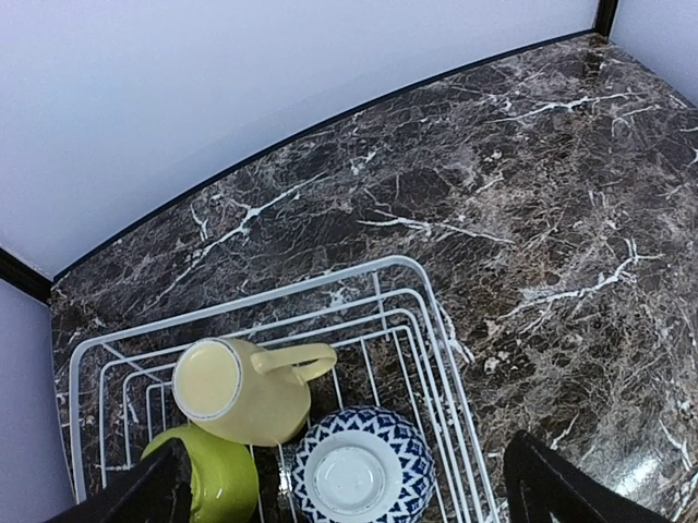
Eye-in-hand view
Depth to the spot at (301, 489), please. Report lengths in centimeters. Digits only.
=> 23.5
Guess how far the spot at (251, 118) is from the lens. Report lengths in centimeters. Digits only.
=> 47.0
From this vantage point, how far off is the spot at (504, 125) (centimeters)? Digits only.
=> 44.2
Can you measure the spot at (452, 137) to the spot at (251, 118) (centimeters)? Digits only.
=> 26.6
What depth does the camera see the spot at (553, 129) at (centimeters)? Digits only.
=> 42.7
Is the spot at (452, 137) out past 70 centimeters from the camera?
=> no
